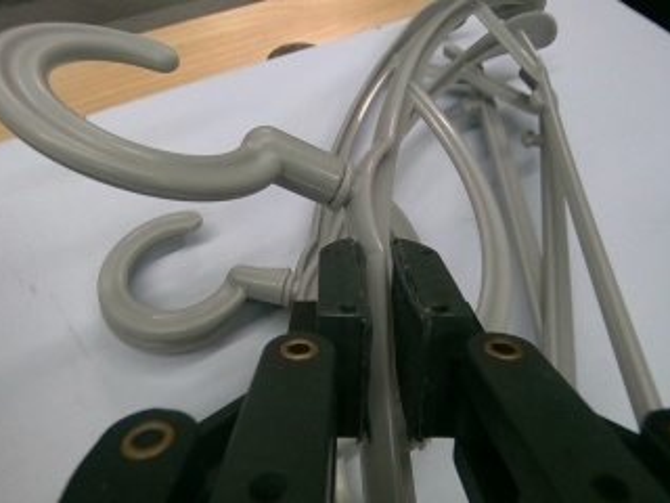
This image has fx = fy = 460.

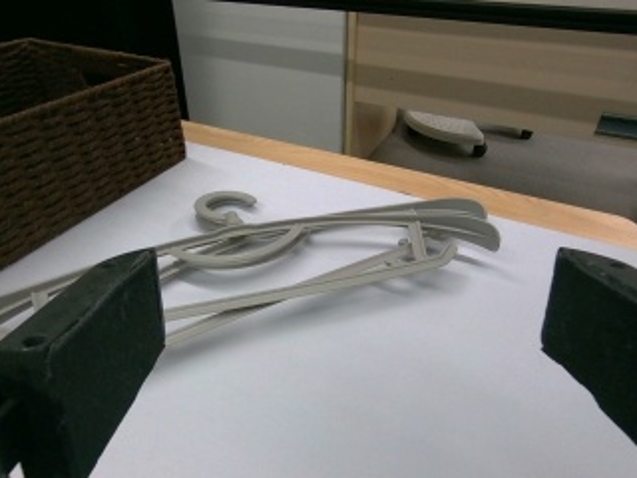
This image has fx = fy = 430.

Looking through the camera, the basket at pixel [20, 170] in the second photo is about 14.4 inches away.
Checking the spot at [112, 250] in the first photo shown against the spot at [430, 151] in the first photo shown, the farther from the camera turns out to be the spot at [430, 151] in the first photo shown.
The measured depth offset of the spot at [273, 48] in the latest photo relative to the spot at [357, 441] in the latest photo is 51.0 inches.
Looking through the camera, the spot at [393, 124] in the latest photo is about 82.5 inches away.
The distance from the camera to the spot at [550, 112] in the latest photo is 51.3 inches.
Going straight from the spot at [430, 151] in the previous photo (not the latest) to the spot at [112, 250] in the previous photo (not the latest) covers 6.7 inches.
